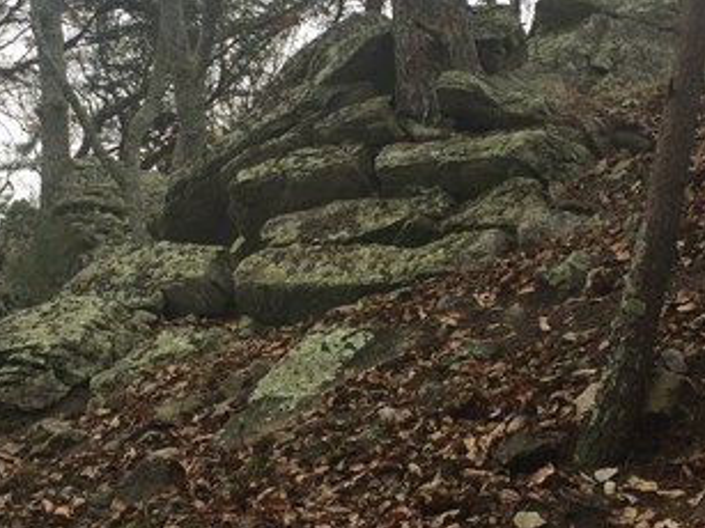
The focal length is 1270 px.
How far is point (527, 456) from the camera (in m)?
6.020
